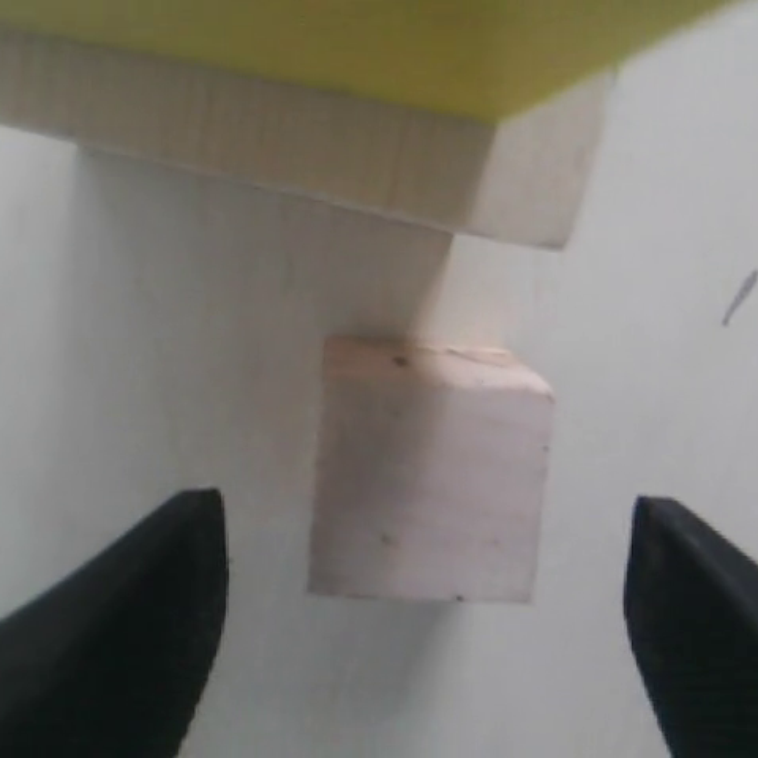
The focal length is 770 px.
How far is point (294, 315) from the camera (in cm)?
16.2
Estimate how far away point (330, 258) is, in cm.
16.1
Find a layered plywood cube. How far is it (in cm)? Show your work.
Position in the image: (436, 433)
Edges: (318, 465), (543, 481)
Size in pixels = √((543 - 318)² + (481 - 465)²) = 226 px
Actual size ≈ 3.8 cm
Distance = focal length · actual size / size in pixels = 770 · 3.8 / 226 = 12.9 cm
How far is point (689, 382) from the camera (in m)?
0.18
